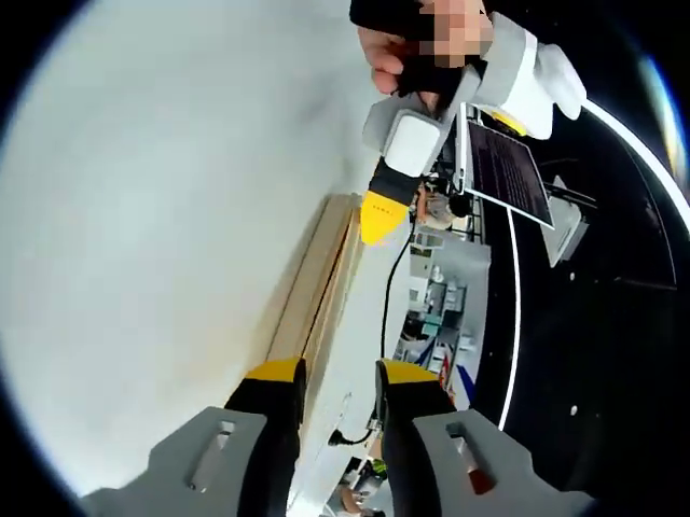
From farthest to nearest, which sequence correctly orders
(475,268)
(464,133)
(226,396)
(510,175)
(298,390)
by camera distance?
1. (475,268)
2. (510,175)
3. (464,133)
4. (226,396)
5. (298,390)

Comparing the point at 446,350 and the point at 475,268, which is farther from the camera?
the point at 475,268

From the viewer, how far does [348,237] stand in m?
0.157

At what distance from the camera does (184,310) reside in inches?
3.24

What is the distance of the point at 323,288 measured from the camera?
0.145 metres

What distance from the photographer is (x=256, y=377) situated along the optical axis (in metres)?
0.082

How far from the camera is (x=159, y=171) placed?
6.0 centimetres

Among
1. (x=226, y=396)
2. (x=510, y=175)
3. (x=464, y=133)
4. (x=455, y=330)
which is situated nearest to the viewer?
(x=226, y=396)

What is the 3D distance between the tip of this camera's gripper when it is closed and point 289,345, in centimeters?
4.5

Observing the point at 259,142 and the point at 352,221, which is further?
the point at 352,221

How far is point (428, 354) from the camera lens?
4.168 m

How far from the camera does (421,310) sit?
147.47 inches

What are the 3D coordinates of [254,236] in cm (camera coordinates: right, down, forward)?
(-4.7, -1.2, 11.7)

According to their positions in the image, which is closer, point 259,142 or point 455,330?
point 259,142

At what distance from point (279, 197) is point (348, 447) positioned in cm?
74.5

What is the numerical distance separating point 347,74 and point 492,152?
1.578ft

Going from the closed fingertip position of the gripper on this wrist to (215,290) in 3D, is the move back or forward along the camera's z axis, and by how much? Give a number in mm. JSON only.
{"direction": "back", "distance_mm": 30}

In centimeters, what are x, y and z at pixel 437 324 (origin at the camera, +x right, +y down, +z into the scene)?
(153.6, 107.0, 335.0)

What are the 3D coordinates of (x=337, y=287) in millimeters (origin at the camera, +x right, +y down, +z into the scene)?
(-3, 19, 148)

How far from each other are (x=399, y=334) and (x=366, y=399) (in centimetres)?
40.1

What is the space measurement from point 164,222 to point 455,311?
393.7 cm

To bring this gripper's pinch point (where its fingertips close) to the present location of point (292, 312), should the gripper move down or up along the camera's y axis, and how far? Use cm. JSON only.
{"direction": "up", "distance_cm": 2.0}

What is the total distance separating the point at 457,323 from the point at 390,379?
3817 millimetres

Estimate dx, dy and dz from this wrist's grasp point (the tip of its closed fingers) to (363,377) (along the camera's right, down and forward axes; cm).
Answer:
(3.6, 20.4, 31.9)

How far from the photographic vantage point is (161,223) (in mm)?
67

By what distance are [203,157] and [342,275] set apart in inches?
4.29

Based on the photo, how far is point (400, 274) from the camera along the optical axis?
594mm
